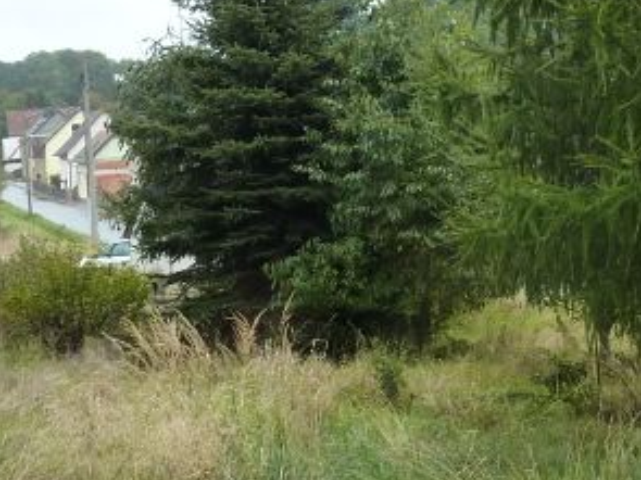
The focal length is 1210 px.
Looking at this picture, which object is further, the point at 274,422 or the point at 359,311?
the point at 359,311

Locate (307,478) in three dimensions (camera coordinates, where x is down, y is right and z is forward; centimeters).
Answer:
(114, -4, 598)

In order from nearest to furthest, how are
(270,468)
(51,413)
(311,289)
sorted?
1. (270,468)
2. (51,413)
3. (311,289)

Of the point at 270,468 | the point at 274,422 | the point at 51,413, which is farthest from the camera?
the point at 51,413

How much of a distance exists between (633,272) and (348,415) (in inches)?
101

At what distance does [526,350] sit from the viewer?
14577 millimetres

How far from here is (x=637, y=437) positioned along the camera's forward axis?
6.59 m

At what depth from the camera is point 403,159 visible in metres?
13.8

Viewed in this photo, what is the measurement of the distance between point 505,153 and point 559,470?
219 centimetres

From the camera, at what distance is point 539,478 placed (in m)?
5.88

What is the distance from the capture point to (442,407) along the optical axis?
9.92 m

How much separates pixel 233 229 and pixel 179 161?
3.86ft

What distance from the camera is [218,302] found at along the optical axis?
50.5ft

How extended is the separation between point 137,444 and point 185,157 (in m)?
8.83

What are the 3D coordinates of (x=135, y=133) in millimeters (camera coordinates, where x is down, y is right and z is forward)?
(-1325, -2185, 15651)

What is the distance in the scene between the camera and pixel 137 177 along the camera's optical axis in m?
16.4

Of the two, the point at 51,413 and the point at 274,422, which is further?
the point at 51,413

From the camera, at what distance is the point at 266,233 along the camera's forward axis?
1487 cm

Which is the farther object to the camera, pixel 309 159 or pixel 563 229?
pixel 309 159

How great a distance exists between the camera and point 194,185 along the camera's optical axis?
15429mm

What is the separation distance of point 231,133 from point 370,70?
1.84 metres

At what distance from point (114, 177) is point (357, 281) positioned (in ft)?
185

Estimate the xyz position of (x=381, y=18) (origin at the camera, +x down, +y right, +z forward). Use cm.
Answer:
(-282, 78, 1545)
